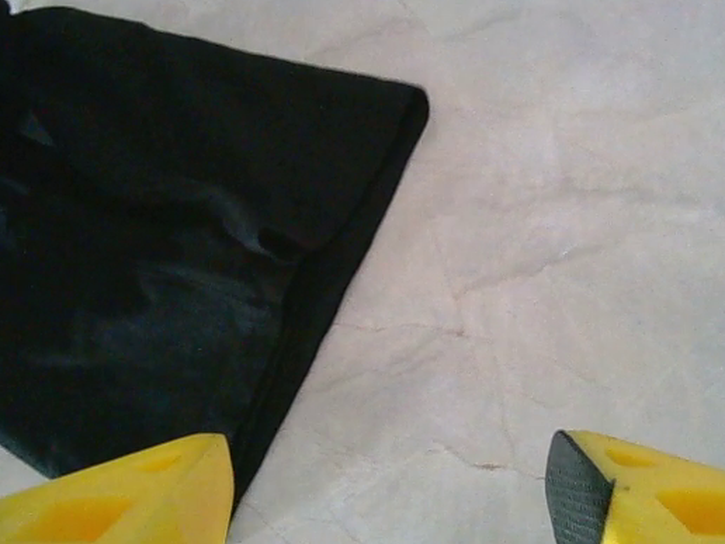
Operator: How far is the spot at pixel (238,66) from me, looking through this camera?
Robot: around 0.310 m
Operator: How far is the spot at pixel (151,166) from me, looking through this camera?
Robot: around 0.293 m
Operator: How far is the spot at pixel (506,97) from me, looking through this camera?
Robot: around 0.268 m
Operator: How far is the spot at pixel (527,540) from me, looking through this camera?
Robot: around 0.198 m
